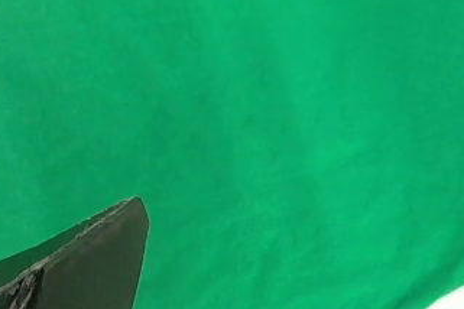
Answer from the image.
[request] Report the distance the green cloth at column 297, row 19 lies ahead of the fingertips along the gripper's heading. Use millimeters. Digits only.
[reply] 220
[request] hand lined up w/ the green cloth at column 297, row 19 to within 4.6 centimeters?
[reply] No
